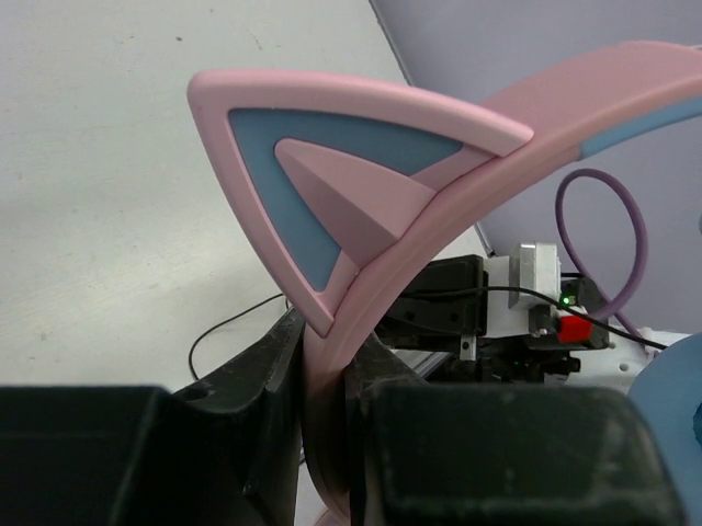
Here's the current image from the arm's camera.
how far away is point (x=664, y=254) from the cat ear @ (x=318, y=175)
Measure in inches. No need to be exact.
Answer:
30 in
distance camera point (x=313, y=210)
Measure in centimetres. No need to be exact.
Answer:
8 cm
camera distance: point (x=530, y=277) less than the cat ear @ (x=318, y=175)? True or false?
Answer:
False
